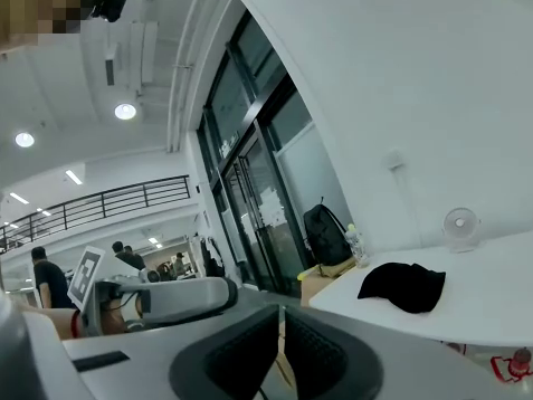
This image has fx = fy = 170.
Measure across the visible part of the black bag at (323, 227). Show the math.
True size ≈ 39.5 cm
Endpoints: (316, 207), (337, 263)
Apparent size = √((337 - 316)² + (263 - 207)²) = 60 px
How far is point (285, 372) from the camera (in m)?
0.878
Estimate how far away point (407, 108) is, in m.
0.663
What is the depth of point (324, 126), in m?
1.070
